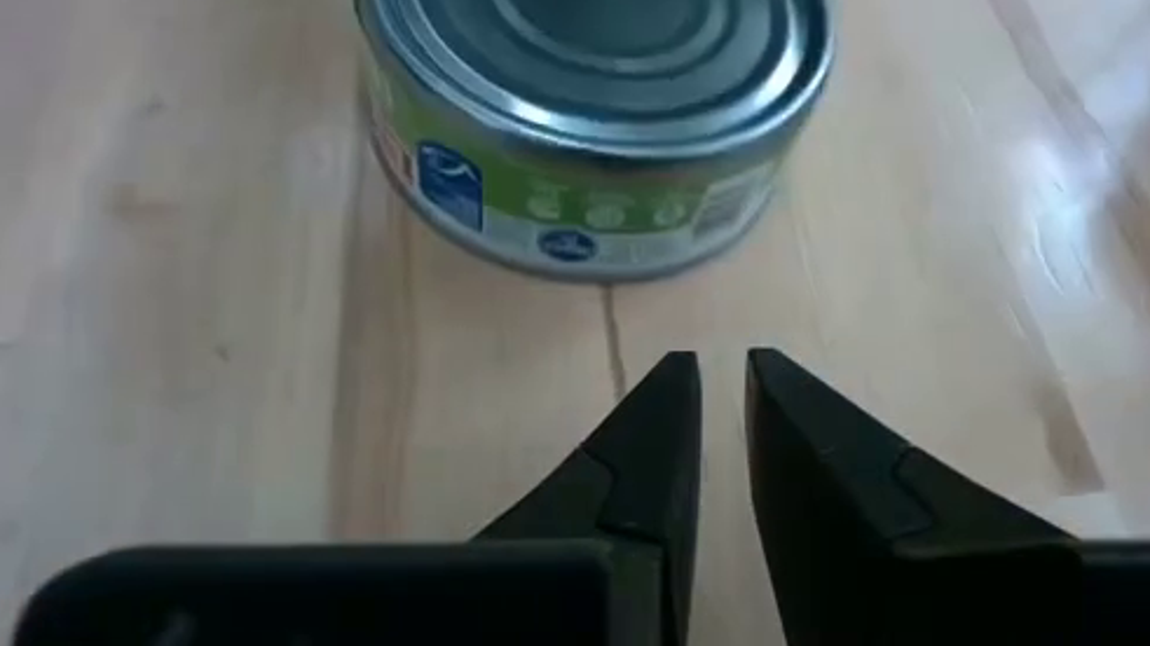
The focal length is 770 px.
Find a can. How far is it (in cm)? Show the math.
Location: (596, 69)
Opposite edges: (368, 64), (830, 64)
Apparent size = 830 - 368 = 462 px
True size ≈ 7.6 cm
Distance from the camera = focal length · true size / apparent size = 770 · 7.6 / 462 = 12.7 cm
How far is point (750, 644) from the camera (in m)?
0.11
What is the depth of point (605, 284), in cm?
13.8
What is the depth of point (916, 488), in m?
0.07
